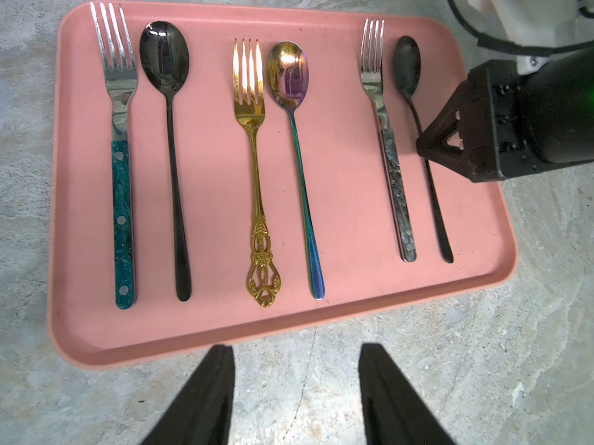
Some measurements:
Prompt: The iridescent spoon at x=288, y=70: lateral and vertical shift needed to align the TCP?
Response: Left 0.8 centimetres, then up 6.6 centimetres

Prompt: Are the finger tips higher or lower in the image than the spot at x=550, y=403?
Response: Higher

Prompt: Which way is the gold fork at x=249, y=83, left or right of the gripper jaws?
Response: Left

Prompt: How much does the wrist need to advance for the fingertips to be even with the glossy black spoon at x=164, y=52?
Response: 19.5 centimetres

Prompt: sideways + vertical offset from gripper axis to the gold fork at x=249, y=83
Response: Left 4.4 centimetres, then up 5.6 centimetres

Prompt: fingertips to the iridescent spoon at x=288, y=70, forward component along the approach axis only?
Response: 20.4 centimetres

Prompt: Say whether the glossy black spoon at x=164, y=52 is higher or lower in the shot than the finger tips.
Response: Higher

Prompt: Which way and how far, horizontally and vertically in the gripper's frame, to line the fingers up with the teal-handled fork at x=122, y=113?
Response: Left 14.0 centimetres, then up 3.9 centimetres

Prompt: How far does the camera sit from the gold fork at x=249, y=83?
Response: 25.6 centimetres

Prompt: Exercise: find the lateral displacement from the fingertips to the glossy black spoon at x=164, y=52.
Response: Left 10.9 centimetres

